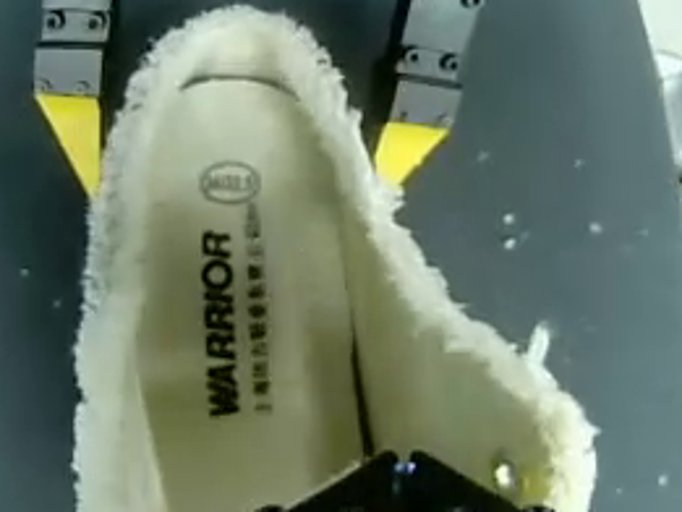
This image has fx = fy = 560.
Q1. Out of pixel (346, 359) and pixel (539, 9), which is closer in?
A1. It's pixel (346, 359).

Q2. Calculate the distance from pixel (178, 244) to pixel (633, 30).
A2. My estimate is 0.254 metres.

Q3. Given 0.3 metres, is pixel (189, 40) nearer the camera than that? True or false?
A3. True.

